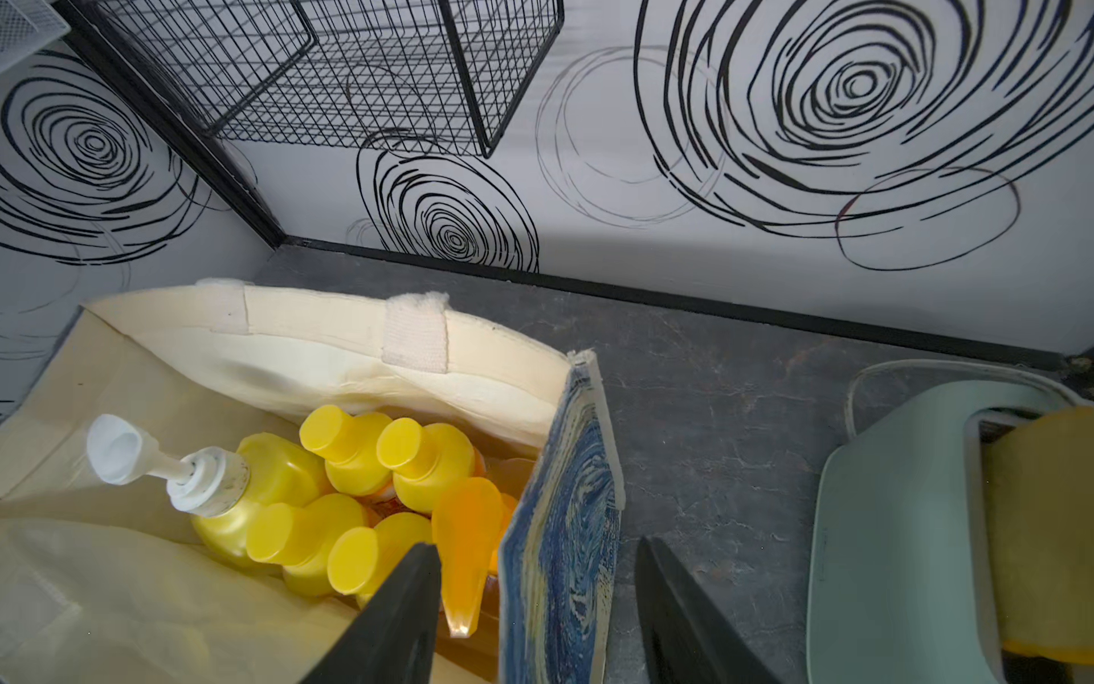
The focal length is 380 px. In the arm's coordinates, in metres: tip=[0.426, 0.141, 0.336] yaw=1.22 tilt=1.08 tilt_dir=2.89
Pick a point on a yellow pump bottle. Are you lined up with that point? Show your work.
Yellow pump bottle: pixel (237, 474)
Spot straight below the gripper: (590, 600)
Offset right in the image: about -0.201 m
Offset up in the image: about 0.055 m
Image right, in the arm's axes = (cos(yaw), sin(yaw)) = (cos(1.22), sin(1.22)) = (0.344, 0.939)
Image up, in the arm's axes = (-sin(yaw), cos(yaw)) = (-0.939, 0.344)
Move = offset right * image right + offset up * image up = -0.201 * (0.344, 0.939) + 0.055 * (-0.939, 0.344) = (-0.121, -0.170) m
Goal = tip + move = (0.426, 0.141) + (-0.121, -0.170) = (0.305, -0.029) m
Length of the move = sqrt((-0.121)^2 + (-0.170)^2) = 0.209 m
Lined up (within 0.02 m)? 0.209 >= 0.02, so no
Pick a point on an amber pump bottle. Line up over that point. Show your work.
Amber pump bottle: pixel (468, 533)
Spot straight below the gripper: (590, 600)
Offset right in the image: about -0.041 m
Offset up in the image: about 0.016 m
Image right, in the arm's axes = (cos(yaw), sin(yaw)) = (cos(1.22), sin(1.22)) = (0.344, 0.939)
Image up, in the arm's axes = (-sin(yaw), cos(yaw)) = (-0.939, 0.344)
Move = offset right * image right + offset up * image up = -0.041 * (0.344, 0.939) + 0.016 * (-0.939, 0.344) = (-0.029, -0.033) m
Goal = tip + move = (0.426, 0.141) + (-0.029, -0.033) = (0.397, 0.108) m
Length of the move = sqrt((-0.029)^2 + (-0.033)^2) = 0.044 m
Lined up to begin with (within 0.02 m)? 0.044 >= 0.02, so no
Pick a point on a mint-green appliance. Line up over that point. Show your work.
Mint-green appliance: pixel (900, 503)
Spot straight below the gripper: (590, 600)
Offset right in the image: about 0.197 m
Offset up in the image: about 0.047 m
Image right, in the arm's axes = (cos(yaw), sin(yaw)) = (cos(1.22), sin(1.22)) = (0.344, 0.939)
Image up, in the arm's axes = (-sin(yaw), cos(yaw)) = (-0.939, 0.344)
Move = offset right * image right + offset up * image up = 0.197 * (0.344, 0.939) + 0.047 * (-0.939, 0.344) = (0.024, 0.201) m
Goal = tip + move = (0.426, 0.141) + (0.024, 0.201) = (0.450, 0.342) m
Length of the move = sqrt(0.024^2 + 0.201^2) = 0.202 m
Lined up to begin with (within 0.02 m)? 0.202 >= 0.02, so no
